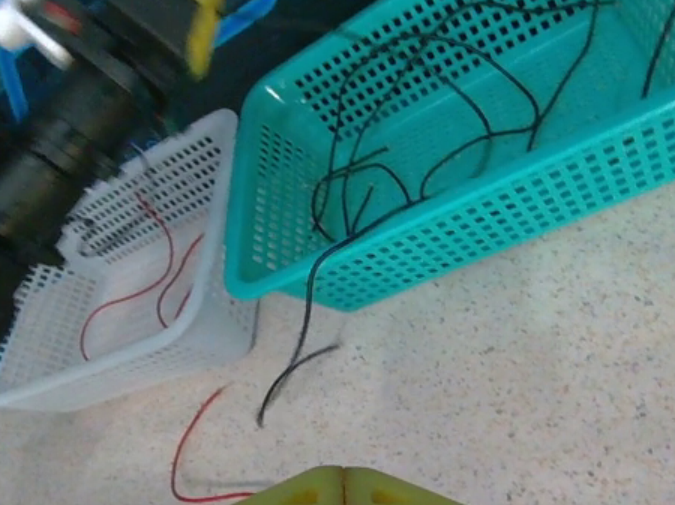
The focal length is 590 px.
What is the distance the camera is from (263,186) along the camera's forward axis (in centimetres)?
50.1

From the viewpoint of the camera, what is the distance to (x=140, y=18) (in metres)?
0.327

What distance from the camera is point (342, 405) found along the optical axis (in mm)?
439

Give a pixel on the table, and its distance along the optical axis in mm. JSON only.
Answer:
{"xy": [575, 409], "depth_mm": 340}

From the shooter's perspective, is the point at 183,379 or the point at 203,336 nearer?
the point at 203,336

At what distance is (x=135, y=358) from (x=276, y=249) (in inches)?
5.46

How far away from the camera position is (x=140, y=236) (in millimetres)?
711

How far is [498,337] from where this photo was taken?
39.4 cm

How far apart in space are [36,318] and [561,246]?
57.5 cm

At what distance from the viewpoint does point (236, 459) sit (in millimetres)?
470

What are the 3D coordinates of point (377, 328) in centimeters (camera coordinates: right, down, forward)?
(3.1, 6.0, 46.0)

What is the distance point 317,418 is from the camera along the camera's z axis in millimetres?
446

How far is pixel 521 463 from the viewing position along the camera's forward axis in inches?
13.40

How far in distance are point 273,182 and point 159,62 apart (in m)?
0.193

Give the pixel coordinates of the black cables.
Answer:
(456,50)

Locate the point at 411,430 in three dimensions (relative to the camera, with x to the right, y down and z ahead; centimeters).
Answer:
(5.1, 12.1, 39.4)

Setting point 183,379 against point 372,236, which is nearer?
point 372,236

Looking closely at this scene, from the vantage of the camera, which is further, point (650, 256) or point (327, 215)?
point (327, 215)

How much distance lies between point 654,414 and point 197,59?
1.082 ft

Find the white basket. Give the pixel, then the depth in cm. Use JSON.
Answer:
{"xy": [93, 363], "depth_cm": 47.2}

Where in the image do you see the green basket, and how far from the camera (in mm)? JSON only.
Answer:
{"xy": [485, 237], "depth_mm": 402}
